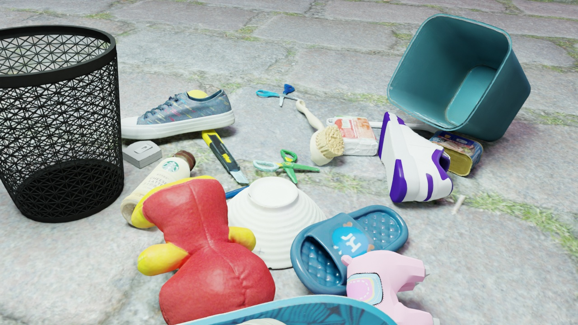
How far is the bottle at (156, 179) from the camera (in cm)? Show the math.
Opposite edges: (122, 214), (192, 154)
Real span across the line of sight ≈ 15.0 cm
Span in pixels = √((192 - 122)² + (214 - 154)²) = 92 px
Focal length ≈ 410 px
Depth = focal length · real span / span in pixels = 410 · 15.0 / 92 = 66.8 cm
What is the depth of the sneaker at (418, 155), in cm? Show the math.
Opposite edges: (393, 113), (394, 202)
Real span across the line of sight ≈ 16.4 cm
Span in pixels = √((394 - 393)² + (202 - 113)²) = 89 px
Depth = focal length · real span / span in pixels = 410 · 16.4 / 89 = 75.6 cm
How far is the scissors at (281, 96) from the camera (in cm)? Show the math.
Opposite edges: (258, 96), (294, 88)
Real span across the line of sight ≈ 9.3 cm
Span in pixels = √((294 - 258)² + (96 - 88)²) = 37 px
Depth = focal length · real span / span in pixels = 410 · 9.3 / 37 = 103.1 cm
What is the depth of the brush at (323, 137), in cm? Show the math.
Opposite edges: (302, 100), (321, 165)
Real span across the line of sight ≈ 14.5 cm
Span in pixels = √((321 - 302)² + (165 - 100)²) = 68 px
Depth = focal length · real span / span in pixels = 410 · 14.5 / 68 = 87.4 cm
